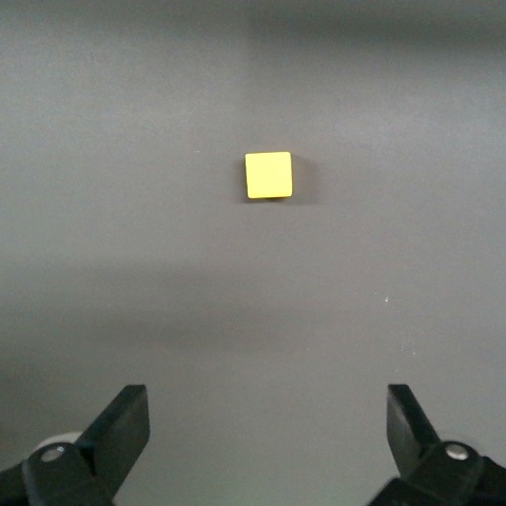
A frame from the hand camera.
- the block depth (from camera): 18.2 in
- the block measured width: 2.0 in
